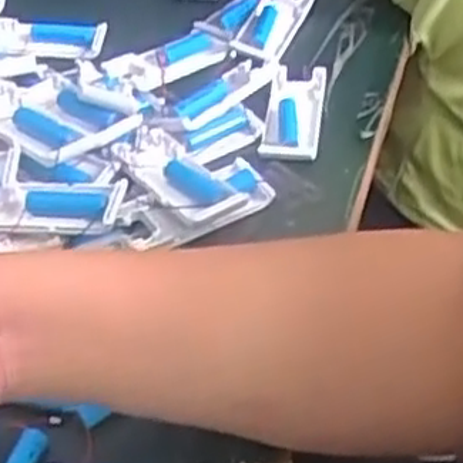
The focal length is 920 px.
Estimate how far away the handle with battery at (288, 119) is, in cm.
65.3
